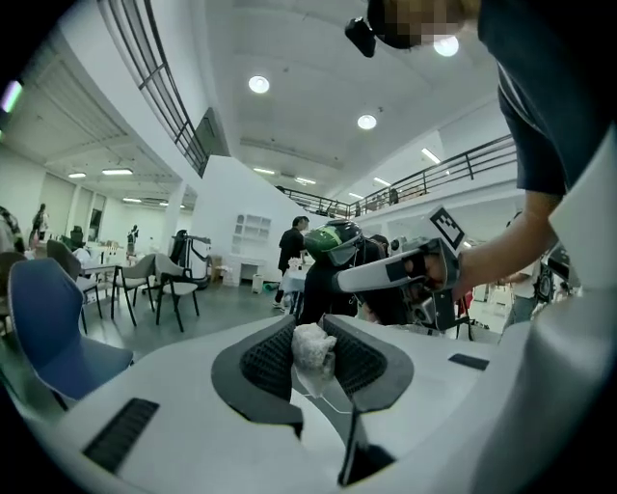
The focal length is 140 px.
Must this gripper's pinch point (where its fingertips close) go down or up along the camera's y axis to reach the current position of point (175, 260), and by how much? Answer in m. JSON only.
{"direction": "down", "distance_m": 0.205}

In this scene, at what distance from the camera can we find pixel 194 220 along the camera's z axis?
377.0cm

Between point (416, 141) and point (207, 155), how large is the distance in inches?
309.45

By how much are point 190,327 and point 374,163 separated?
346.83 inches

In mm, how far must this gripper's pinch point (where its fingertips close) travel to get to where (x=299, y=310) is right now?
1772

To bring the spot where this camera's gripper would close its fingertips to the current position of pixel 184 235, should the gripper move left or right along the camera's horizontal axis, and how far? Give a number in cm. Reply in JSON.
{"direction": "left", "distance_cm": 230.8}

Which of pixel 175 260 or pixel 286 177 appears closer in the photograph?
pixel 175 260

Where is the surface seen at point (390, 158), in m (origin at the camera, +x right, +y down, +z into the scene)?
(3.889, -4.134, 5.816)

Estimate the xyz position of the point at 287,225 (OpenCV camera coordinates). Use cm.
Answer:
(-69.8, -67.2, 475.5)

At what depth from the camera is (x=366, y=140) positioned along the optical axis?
17.395 feet

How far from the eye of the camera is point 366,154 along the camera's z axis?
609.7 centimetres

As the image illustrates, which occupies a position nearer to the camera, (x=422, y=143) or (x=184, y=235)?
(x=184, y=235)

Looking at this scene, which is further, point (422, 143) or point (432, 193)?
point (422, 143)

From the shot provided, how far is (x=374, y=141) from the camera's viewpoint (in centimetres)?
520.4

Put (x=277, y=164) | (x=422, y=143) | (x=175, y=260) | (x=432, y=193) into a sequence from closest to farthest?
1. (x=175, y=260)
2. (x=432, y=193)
3. (x=422, y=143)
4. (x=277, y=164)

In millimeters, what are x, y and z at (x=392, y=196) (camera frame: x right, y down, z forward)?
(3350, -1973, 5221)

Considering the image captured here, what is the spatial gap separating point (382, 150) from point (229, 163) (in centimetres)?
632.2

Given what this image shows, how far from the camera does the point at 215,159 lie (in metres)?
4.033

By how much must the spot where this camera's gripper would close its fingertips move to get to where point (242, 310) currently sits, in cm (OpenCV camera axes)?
(-122.0, 112.6, 229.9)

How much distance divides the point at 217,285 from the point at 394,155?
8.314m

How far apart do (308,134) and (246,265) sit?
6.063 m

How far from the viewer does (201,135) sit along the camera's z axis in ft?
15.003

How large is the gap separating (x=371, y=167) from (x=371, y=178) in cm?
95.8

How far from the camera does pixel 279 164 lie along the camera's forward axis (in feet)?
25.893

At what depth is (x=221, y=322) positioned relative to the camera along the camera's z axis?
1814 millimetres

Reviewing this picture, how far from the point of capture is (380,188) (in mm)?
8349

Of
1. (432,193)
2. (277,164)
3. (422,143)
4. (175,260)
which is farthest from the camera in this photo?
(277,164)
